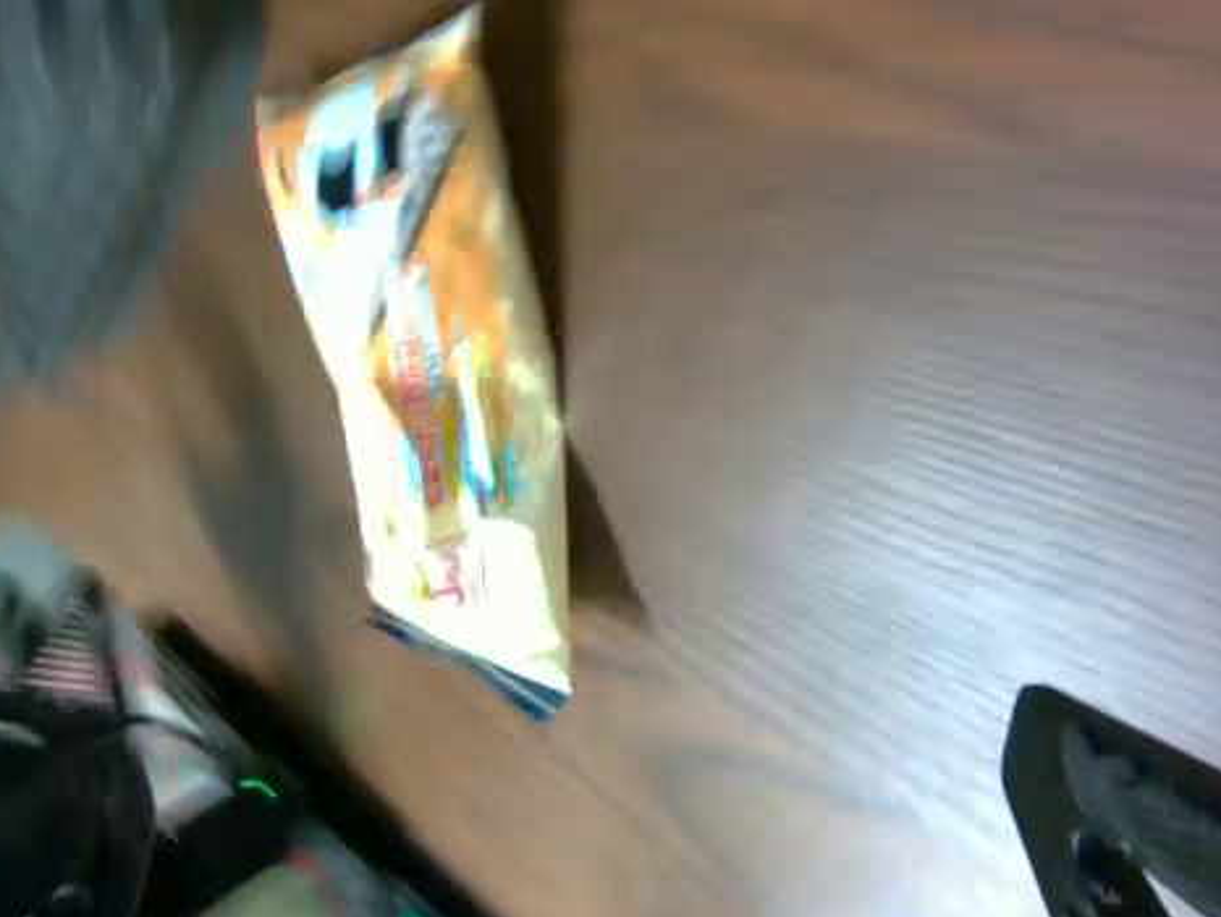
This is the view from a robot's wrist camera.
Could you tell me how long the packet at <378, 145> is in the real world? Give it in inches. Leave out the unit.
8.0
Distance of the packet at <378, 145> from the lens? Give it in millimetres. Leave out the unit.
237
